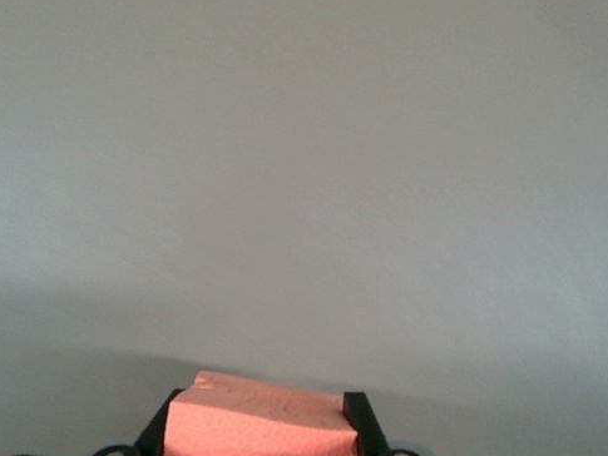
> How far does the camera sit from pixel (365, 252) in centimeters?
Roughly 27.0 cm
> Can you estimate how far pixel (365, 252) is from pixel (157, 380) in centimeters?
Roughly 13.2 cm
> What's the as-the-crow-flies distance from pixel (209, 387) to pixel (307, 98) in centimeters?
Roughly 18.1 cm
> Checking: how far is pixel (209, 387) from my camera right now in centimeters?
Roughly 15.7 cm
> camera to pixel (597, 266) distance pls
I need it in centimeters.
Roughly 27.5 cm
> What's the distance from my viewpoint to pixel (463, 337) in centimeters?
Roughly 26.6 cm
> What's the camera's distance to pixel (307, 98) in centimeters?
Roughly 28.2 cm
